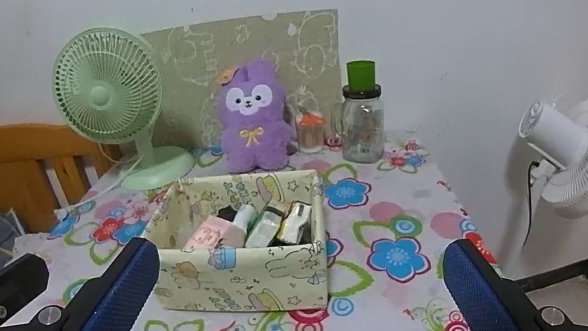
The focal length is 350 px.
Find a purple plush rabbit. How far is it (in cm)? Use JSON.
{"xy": [254, 118], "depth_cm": 64.1}
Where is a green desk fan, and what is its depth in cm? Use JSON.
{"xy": [109, 95], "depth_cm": 51.0}
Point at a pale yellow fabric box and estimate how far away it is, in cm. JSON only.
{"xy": [241, 278], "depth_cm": 32.0}
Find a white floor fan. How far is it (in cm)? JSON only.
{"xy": [575, 152], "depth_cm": 56.3}
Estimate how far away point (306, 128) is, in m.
0.684
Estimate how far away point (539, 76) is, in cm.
70.4
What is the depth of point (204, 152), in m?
0.766
